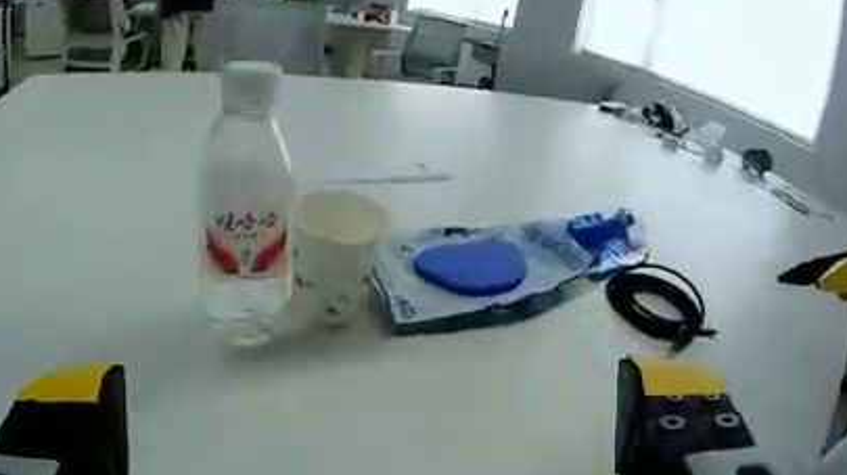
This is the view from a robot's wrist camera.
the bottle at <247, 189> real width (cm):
5.0
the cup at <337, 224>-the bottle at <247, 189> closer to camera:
bottle
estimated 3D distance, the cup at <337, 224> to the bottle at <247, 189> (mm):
84
